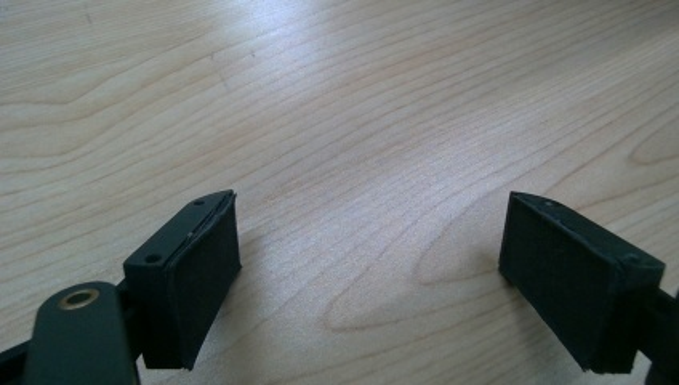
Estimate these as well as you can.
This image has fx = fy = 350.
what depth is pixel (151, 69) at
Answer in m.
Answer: 0.140 metres.
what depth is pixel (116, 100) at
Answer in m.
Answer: 0.133 metres.
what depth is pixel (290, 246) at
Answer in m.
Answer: 0.105 metres.
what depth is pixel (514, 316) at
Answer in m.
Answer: 0.095 metres.
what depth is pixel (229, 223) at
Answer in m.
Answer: 0.082 metres.
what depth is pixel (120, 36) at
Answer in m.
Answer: 0.150 metres.
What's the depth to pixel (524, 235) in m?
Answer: 0.080 metres.
